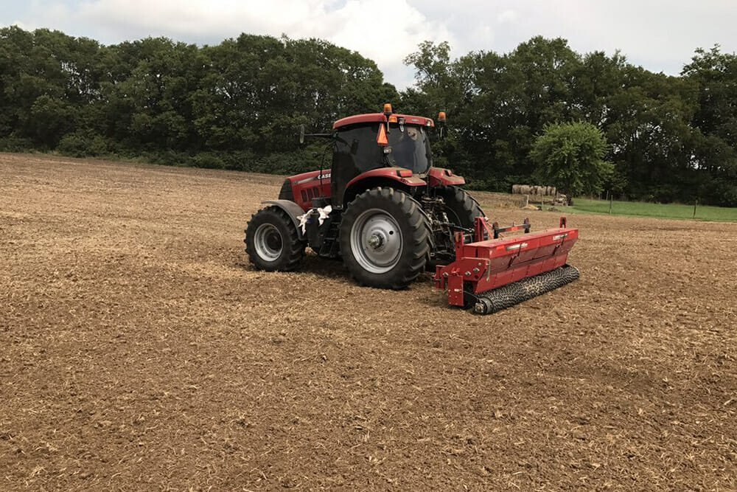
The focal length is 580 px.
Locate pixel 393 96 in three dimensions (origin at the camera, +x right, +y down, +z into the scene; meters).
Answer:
(2.30, -13.46, 52.00)

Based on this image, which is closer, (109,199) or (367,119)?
(367,119)

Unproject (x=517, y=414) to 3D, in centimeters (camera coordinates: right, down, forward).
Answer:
(97, 110, 376)

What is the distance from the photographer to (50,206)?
1408cm

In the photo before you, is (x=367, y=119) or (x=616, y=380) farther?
(x=367, y=119)

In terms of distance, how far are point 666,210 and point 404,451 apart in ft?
99.9

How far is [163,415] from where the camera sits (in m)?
3.68

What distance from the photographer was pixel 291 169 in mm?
46781

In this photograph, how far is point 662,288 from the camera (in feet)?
24.3

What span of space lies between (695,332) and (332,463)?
407 centimetres

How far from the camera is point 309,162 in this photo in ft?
152

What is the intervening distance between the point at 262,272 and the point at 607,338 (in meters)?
4.70

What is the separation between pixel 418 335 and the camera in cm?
534

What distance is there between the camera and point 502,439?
344cm

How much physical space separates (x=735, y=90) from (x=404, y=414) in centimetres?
5270

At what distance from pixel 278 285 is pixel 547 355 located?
12.0 feet

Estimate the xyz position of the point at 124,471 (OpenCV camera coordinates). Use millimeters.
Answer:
(-1310, 1213, 3092)

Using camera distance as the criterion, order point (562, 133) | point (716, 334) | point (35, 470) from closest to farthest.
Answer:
point (35, 470) → point (716, 334) → point (562, 133)

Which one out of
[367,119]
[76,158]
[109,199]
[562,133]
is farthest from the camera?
[76,158]

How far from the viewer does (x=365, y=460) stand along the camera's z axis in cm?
322

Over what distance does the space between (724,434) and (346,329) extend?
312cm

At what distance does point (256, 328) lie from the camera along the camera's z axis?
215 inches

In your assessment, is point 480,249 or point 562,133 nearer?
point 480,249
